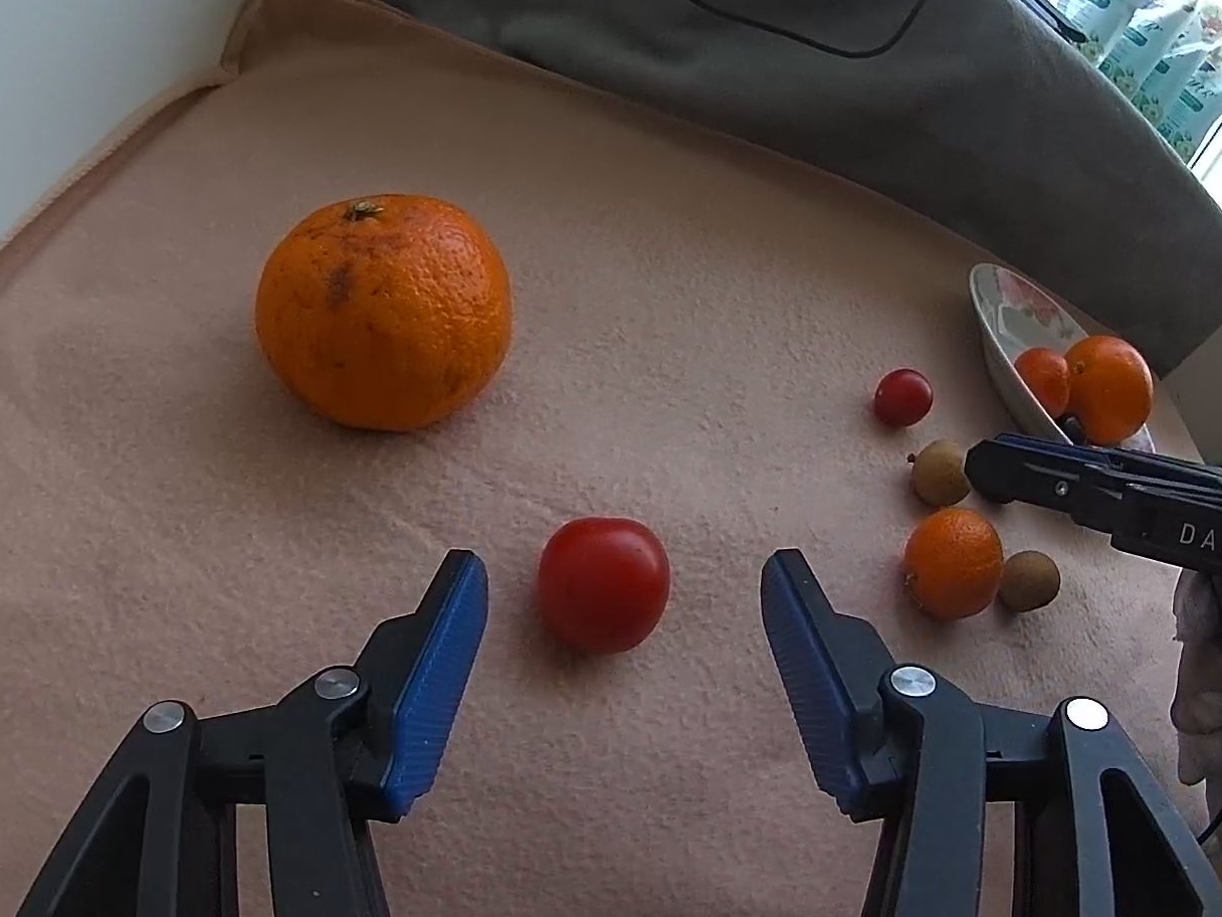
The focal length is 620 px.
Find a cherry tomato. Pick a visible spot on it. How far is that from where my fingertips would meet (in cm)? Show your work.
Where the fingertips would meet: pixel (625, 563), depth ≈ 13.1 cm
Cherry tomato: pixel (604, 585), depth ≈ 13.3 cm
Forward = object depth - fingertip depth = 13.3 - 13.1 = 0.2 cm
Right of the fingertips ≈ -0.5 cm
Down from the fingertips ≈ 0.6 cm
Distance = √(forward² + right² + down²) = √(0.2² + (-0.5)² + 0.6²) = 0.8 cm
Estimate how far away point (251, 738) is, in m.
0.061
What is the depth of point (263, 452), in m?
0.143
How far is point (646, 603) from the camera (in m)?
0.136
